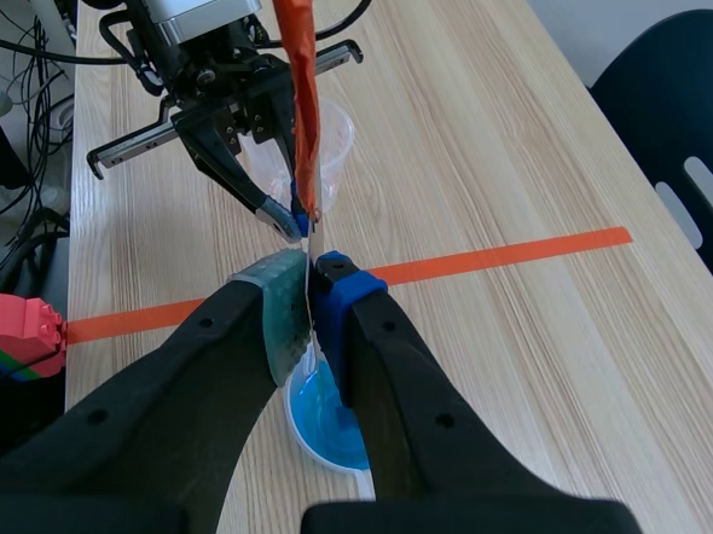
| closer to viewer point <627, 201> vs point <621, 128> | Point <627, 201> |
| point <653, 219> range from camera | 0.498 metres |
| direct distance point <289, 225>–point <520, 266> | 0.265 metres |
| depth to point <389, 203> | 0.481 metres |
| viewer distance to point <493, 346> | 0.417 metres |
